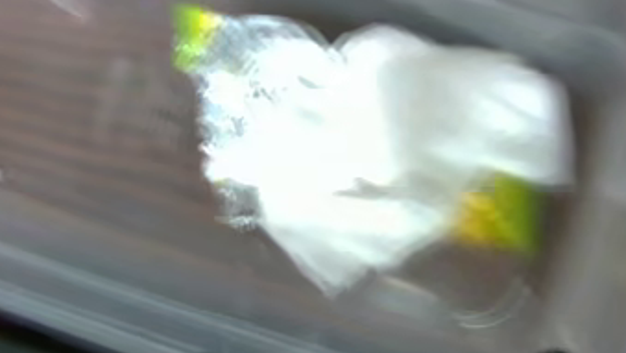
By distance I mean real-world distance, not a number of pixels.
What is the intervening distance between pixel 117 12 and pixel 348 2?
0.119 meters

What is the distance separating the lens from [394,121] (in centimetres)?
22.4

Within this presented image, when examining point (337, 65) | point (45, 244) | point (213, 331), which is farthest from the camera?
point (45, 244)

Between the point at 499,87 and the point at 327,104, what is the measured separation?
0.220ft

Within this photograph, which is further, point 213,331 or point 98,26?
point 98,26

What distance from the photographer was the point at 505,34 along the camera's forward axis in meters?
0.208

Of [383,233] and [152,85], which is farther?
[152,85]

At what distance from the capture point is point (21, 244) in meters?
0.291

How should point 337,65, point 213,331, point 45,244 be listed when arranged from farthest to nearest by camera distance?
point 45,244 > point 213,331 > point 337,65

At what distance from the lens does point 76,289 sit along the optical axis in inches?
11.15

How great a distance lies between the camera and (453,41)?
0.746 feet

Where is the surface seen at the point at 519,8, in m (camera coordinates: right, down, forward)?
(0.065, -0.053, 0.181)

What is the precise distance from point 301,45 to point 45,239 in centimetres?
15.6

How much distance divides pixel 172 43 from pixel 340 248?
4.98 inches

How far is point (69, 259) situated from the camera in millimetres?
285

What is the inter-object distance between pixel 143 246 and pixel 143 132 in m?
0.051

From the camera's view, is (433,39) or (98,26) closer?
(433,39)

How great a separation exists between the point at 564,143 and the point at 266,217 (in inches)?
4.91

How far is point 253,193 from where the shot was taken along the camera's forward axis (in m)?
0.236

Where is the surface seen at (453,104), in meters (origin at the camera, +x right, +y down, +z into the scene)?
(0.054, -0.028, 0.225)

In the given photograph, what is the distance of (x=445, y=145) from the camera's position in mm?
226

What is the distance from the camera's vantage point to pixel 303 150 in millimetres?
227

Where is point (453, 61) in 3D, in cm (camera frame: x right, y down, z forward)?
(5.4, -4.4, 22.6)
